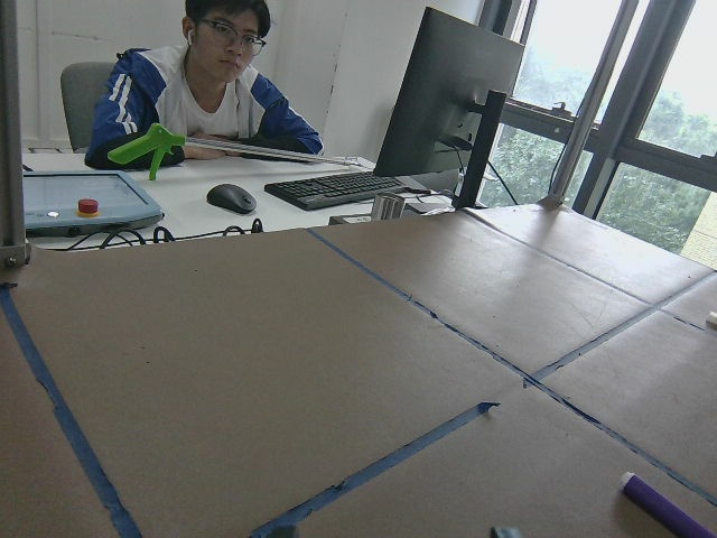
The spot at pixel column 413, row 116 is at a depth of 1.028 m.
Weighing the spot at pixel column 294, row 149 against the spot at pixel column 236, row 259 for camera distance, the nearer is the spot at pixel column 236, row 259.
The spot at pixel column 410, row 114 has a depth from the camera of 1.019 m.
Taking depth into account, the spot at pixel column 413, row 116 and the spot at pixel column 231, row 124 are 0.645 m apart.
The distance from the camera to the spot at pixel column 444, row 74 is 1.048 m.
